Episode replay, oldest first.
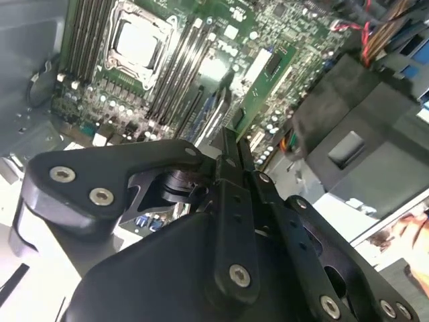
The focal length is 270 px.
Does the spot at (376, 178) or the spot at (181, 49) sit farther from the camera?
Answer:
It's the spot at (181, 49).
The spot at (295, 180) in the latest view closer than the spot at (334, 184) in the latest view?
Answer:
No.
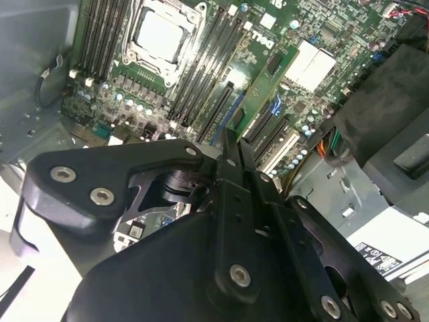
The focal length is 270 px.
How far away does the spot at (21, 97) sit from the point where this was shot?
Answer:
27.3 centimeters or so.
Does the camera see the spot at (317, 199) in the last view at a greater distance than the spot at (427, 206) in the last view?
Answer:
Yes.
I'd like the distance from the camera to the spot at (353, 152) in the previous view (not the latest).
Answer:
It's about 23.7 centimeters away.
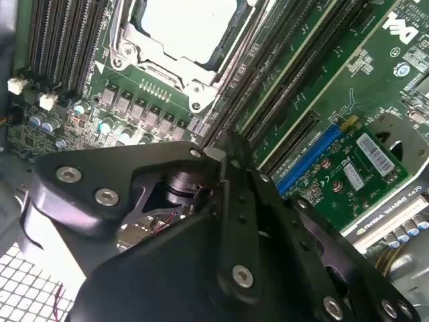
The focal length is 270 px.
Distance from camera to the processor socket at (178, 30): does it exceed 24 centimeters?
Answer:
No.
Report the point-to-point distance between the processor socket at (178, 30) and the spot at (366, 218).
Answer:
roughly 13.9 centimeters
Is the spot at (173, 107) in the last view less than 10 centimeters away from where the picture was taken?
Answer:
No.
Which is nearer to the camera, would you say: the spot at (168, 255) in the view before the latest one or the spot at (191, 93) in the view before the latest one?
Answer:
It's the spot at (168, 255) in the view before the latest one.
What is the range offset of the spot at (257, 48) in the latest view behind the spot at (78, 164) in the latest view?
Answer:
7.3 centimeters.
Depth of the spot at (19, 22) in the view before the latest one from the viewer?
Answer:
Approximately 22.0 centimeters.
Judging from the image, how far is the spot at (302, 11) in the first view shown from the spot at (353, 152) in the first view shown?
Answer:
My estimate is 17.1 centimeters.
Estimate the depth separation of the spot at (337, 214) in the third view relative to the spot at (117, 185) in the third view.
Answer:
It's 6.1 centimeters deeper.
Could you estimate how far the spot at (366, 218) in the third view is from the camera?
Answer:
It's roughly 12.7 centimeters from the lens.
